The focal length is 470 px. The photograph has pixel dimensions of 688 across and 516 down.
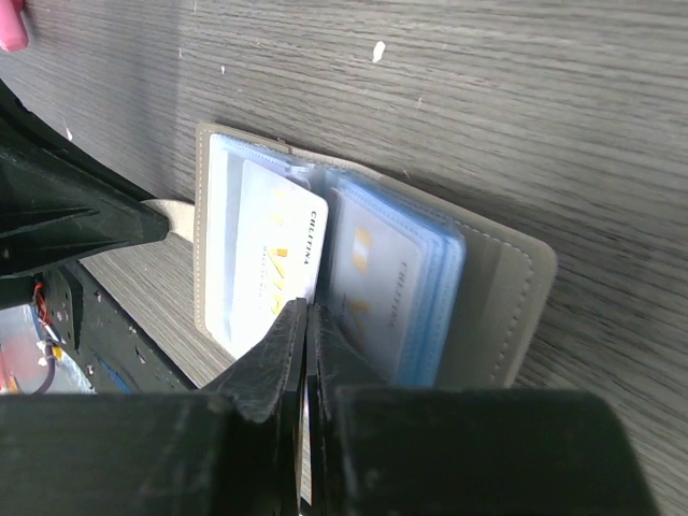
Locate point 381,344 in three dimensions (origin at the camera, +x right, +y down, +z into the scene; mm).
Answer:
(10, 24, 128)

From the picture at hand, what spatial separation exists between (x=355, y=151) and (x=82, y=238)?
14.6 cm

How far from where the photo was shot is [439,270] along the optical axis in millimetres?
113

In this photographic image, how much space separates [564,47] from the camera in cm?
10.8

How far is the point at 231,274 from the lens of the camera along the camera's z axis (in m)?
0.189

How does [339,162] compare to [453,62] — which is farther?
[339,162]

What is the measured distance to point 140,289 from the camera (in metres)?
0.289

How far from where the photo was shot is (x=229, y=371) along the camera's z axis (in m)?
0.088

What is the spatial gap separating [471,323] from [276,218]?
0.233 feet

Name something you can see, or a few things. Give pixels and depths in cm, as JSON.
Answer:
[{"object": "white card", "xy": [270, 245], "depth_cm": 16.3}]

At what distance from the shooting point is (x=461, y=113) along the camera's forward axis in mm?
127

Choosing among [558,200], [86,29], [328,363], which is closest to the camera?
[328,363]

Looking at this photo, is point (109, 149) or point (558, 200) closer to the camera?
point (558, 200)

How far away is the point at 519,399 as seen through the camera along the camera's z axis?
0.034 meters

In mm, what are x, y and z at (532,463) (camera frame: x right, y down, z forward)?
(12, 14, 31)

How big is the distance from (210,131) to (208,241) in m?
0.047

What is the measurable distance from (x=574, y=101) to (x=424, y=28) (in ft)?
0.150

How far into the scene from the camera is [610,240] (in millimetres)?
110
